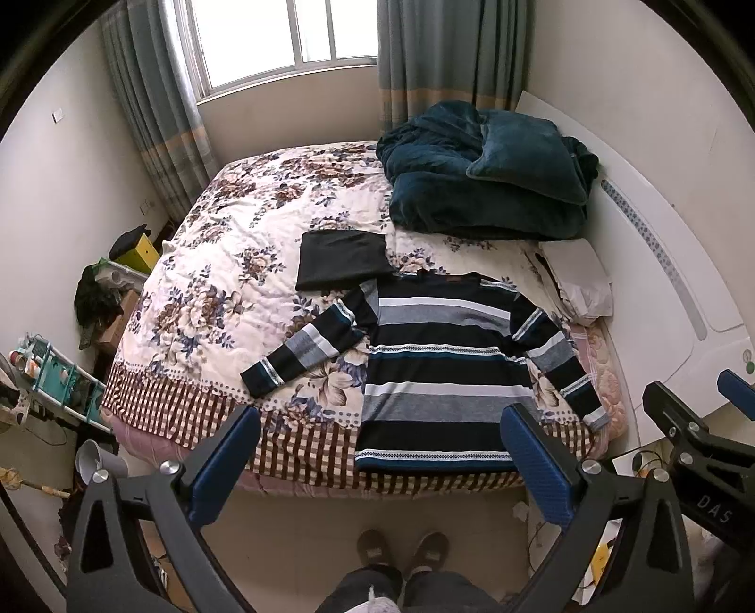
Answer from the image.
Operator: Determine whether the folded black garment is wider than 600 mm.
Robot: Nope
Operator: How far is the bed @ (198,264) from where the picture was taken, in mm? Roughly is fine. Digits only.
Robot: 945
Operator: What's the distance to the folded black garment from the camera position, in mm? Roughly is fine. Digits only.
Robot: 836
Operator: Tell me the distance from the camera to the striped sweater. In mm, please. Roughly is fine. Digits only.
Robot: 664
